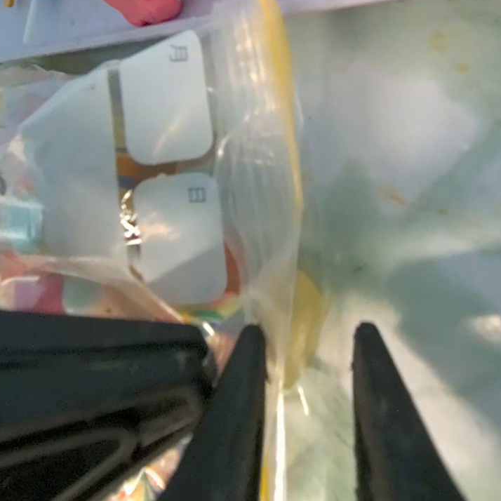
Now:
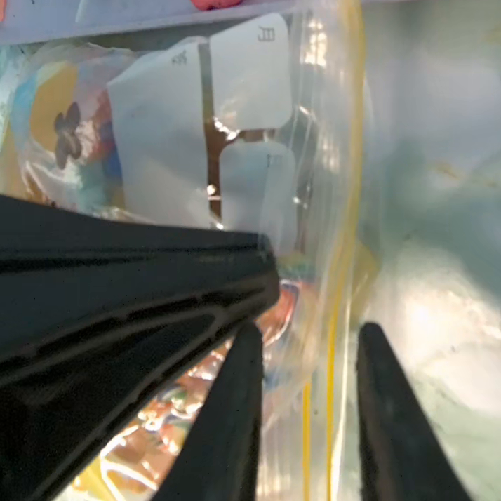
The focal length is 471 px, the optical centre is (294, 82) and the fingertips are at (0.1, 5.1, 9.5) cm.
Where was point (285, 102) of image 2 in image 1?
[205, 128]
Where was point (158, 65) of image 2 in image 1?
[74, 94]
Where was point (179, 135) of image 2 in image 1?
[95, 170]
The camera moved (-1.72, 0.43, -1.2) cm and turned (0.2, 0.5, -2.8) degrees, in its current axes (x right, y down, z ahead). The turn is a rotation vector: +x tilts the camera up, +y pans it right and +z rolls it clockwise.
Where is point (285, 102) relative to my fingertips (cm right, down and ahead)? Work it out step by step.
In image 1: (205, 128)
Lens distortion: small
Corrected for the turn = (205, 128) rotated by (-0.2, -0.5, 2.8) degrees = (199, 125)
Parallax in x = 199 - 285 = -86 px
Pixels from centre = 199 - 294 = -95 px
Depth = (focal length · move right - pixels from centre · move ahead) / parallax = (471 · (-1.72) - (-95) · (-1.2)) / (-86) = (-810.12 - 114) / (-86) = -924.12 / (-86) = 10.7 cm
Right of the camera = (x - centre x) · depth / focal length = (285 - 294) · 10.7 / 471 = -0.2 cm
Down from the camera = (y - centre y) · depth / focal length = (102 - 82) · 10.7 / 471 = 0.5 cm
From the fingertips = (right, down, depth) - fingertips = (-0.2, 0.5, 10.7) - (0.1, 5.1, 9.5) = (-0.3, -4.6, 1.2) cm
If I closed now, would that point be between the fingertips? no
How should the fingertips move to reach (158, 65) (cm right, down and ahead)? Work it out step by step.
In image 1: (74, 94)
Lens distortion: small
Corrected for the turn = (74, 94) rotated by (-0.2, -0.5, 2.8) degrees = (69, 85)
Parallax in x = 69 - 158 = -89 px
Pixels from centre = 69 - 294 = -225 px
Depth = (focal length · move right - pixels from centre · move ahead) / parallax = (471 · (-1.72) - (-225) · (-1.2)) / (-89) = (-810.12 - 270) / (-89) = -1080.12 / (-89) = 12.1 cm
Right of the camera = (x - centre x) · depth / focal length = (158 - 294) · 12.1 / 471 = -3.5 cm
Down from the camera = (y - centre y) · depth / focal length = (65 - 82) · 12.1 / 471 = -0.4 cm
From the fingertips = (right, down, depth) - fingertips = (-3.5, -0.4, 12.1) - (0.1, 5.1, 9.5) = (-3.6, -5.5, 2.6) cm
If I closed now, would that point be between the fingertips? no
